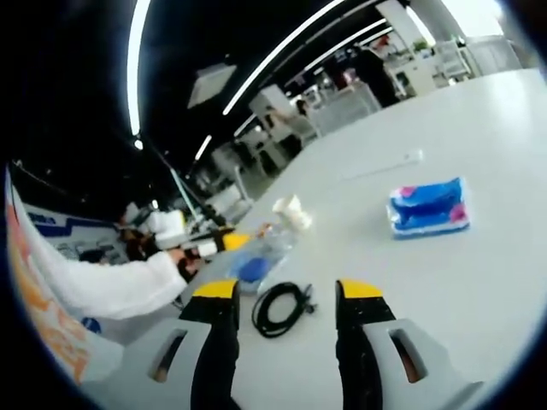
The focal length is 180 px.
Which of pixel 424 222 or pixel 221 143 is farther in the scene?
pixel 221 143

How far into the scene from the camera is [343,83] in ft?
8.638

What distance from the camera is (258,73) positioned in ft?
11.066

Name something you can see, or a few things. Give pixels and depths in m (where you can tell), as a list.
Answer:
- coiled black cable [280, 309]
- tissue pack [427, 207]: 0.209 m

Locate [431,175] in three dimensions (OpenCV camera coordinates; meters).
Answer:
(0.288, -0.048, 0.264)

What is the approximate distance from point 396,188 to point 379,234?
0.388 ft

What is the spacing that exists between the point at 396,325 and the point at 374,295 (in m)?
0.030

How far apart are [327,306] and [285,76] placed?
4.405 metres

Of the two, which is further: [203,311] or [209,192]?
[209,192]

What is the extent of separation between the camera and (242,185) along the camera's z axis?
5.668 feet

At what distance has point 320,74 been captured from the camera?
2.885m

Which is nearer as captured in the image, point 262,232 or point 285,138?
point 262,232

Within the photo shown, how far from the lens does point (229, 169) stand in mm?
4628

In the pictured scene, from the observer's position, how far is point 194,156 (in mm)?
4407

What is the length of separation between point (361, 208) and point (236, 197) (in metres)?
1.931

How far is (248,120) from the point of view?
13.481 ft

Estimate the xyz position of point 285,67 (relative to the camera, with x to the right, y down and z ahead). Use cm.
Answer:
(5.3, -306.7, 335.8)

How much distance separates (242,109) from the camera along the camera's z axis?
13.154 ft
